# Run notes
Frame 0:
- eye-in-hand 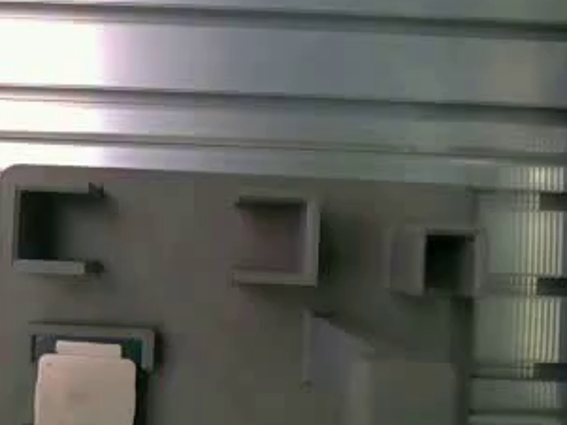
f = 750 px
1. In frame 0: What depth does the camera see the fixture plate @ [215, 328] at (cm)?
about 33.7 cm
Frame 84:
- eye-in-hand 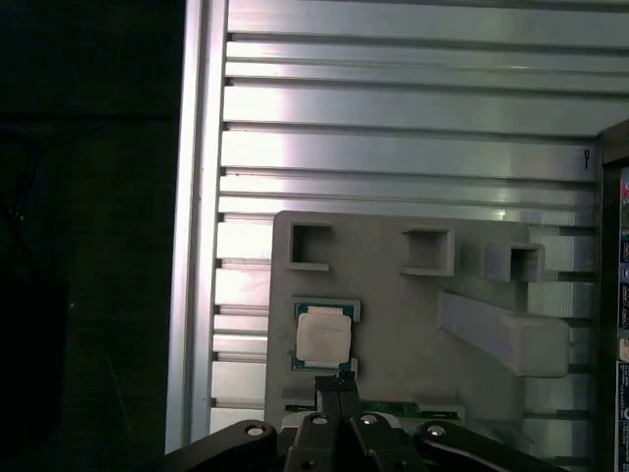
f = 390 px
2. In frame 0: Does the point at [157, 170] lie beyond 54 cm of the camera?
no
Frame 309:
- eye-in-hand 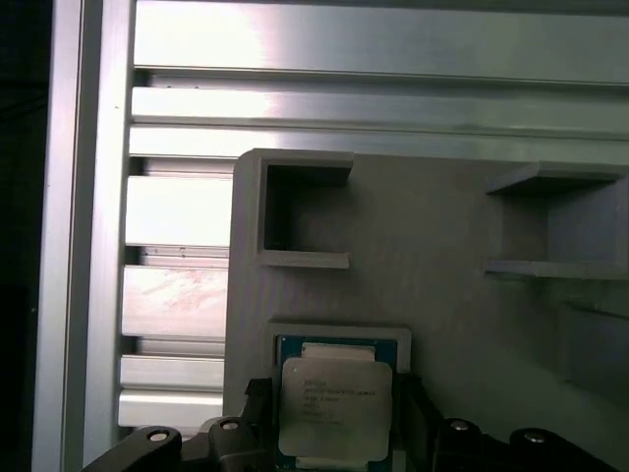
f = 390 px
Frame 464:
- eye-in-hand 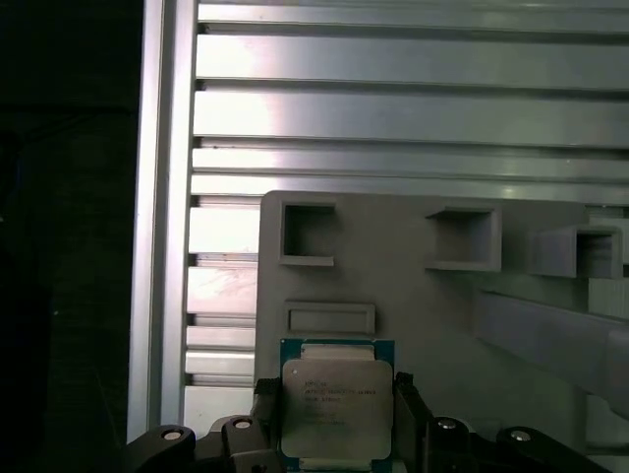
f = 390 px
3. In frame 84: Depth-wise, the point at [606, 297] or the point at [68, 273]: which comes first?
the point at [606, 297]
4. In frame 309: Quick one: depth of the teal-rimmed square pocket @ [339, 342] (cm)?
about 15.3 cm
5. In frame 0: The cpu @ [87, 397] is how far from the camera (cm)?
about 31.5 cm
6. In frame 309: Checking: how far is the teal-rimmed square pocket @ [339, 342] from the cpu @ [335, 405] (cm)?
about 2.3 cm
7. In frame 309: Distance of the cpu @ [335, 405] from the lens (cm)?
about 14.8 cm
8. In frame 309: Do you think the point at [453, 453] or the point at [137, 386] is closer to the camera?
the point at [453, 453]
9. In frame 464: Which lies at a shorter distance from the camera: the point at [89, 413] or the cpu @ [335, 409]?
the cpu @ [335, 409]
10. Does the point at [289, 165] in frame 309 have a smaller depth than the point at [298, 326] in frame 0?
yes
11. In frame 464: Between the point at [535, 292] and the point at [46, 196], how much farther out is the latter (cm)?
about 85.8 cm
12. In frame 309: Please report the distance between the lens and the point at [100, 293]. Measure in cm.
about 17.2 cm
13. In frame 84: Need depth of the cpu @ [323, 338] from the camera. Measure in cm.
about 31.3 cm
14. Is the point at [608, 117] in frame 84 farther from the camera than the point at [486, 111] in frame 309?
yes
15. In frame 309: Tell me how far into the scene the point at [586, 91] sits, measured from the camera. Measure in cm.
about 17.4 cm
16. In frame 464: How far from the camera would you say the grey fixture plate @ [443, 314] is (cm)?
about 25.4 cm
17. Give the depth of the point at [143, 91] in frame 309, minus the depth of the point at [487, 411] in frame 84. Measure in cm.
-15.2 cm
